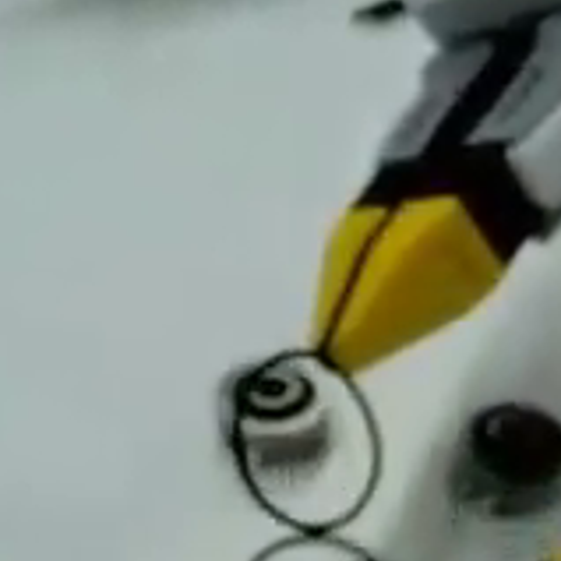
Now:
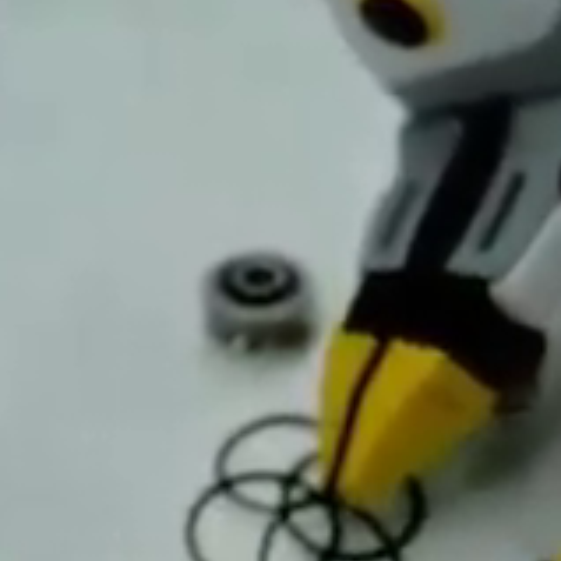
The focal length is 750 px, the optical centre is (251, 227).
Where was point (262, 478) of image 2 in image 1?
out of view
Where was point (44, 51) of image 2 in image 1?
[31, 119]
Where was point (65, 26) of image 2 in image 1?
[51, 91]
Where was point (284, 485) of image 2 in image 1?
out of view
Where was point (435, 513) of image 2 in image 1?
out of view
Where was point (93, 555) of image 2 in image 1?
out of view
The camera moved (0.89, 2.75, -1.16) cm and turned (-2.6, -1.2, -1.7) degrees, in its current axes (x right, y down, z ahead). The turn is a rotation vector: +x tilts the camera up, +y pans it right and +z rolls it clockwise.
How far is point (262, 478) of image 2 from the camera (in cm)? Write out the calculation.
Same point in image 1: out of view, so can't triangulate
Depth: about 22.3 cm
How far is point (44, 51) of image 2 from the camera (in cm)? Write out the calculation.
Same point in image 1: (31, 119)
Lens distortion: too large to triangulate
Depth: about 56.9 cm
